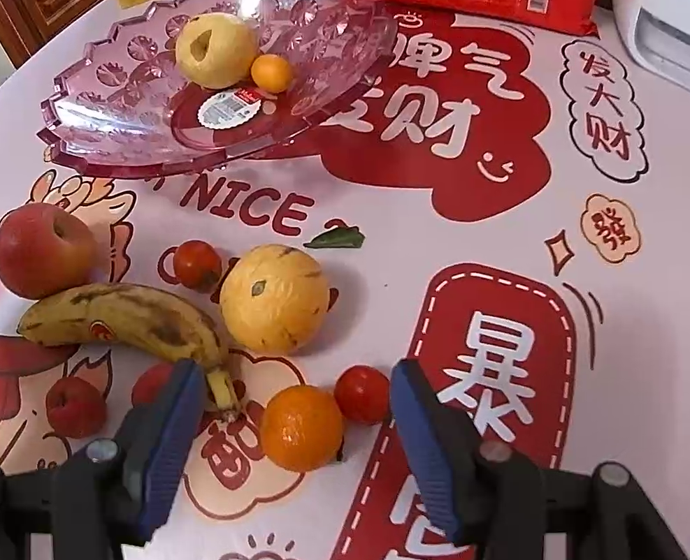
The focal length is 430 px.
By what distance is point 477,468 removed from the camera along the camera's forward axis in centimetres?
7.7

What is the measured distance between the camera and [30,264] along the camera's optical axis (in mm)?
200

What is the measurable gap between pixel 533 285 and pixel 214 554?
226 mm

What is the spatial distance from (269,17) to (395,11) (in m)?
0.150

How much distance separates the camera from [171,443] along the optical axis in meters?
0.084

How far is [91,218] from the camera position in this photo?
0.279 m

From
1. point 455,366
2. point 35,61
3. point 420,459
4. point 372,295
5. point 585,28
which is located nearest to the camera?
point 420,459

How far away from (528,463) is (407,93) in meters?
0.314

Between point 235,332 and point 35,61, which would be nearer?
point 235,332

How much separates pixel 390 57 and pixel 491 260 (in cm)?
13.8

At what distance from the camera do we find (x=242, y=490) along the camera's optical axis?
189 mm

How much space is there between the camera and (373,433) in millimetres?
202

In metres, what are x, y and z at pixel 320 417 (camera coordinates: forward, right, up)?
(0.174, -0.009, -0.058)

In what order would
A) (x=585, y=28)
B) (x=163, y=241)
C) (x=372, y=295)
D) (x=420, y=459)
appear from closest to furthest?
(x=420, y=459), (x=372, y=295), (x=163, y=241), (x=585, y=28)

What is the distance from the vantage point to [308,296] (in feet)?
0.628

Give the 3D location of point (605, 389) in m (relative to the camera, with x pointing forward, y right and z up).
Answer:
(0.202, 0.147, -0.062)

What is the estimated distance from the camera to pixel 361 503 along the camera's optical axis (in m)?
0.185

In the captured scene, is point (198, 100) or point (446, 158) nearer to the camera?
point (446, 158)

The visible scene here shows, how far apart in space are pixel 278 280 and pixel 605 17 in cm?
55.1

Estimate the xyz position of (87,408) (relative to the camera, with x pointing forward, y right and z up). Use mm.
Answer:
(188, -133, -71)

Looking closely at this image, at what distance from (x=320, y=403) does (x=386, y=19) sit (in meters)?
0.254

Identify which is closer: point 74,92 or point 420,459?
point 420,459

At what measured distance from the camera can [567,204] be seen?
262 mm
